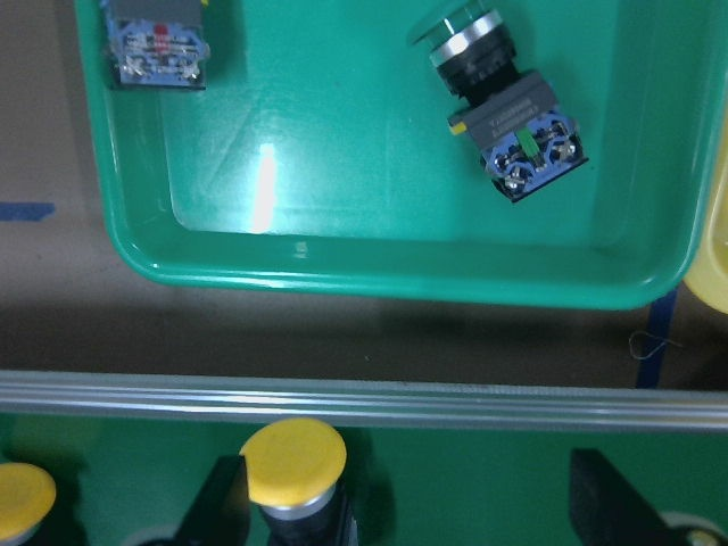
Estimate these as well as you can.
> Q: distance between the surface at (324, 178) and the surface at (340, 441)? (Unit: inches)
5 inches
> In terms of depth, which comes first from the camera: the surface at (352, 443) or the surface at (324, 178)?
the surface at (352, 443)
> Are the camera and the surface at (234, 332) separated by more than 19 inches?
no
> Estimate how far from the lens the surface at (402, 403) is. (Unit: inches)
8 inches
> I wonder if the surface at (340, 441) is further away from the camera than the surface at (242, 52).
no
